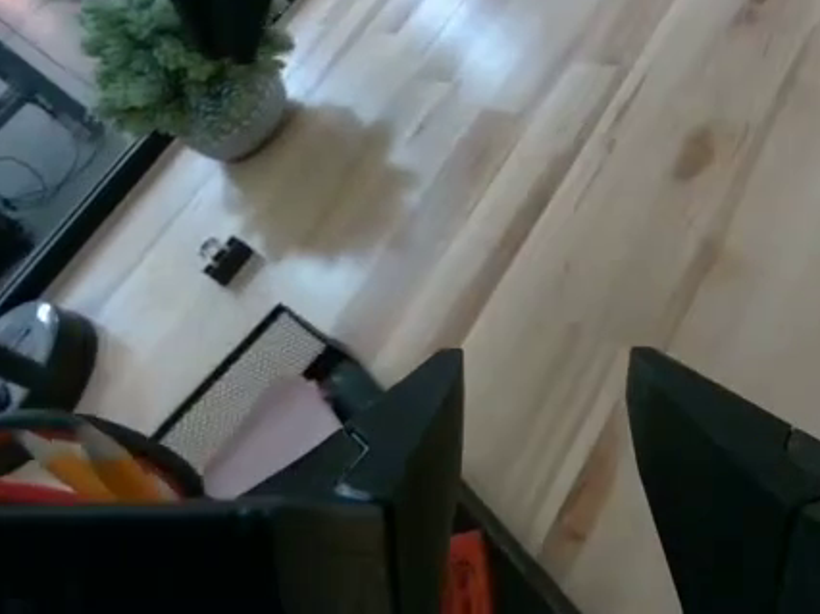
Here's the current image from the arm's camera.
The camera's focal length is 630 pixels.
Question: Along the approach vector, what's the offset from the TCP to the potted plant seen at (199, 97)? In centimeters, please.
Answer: 34.7 centimeters

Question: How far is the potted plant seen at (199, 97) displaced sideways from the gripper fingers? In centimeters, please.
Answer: Left 22.0 centimeters

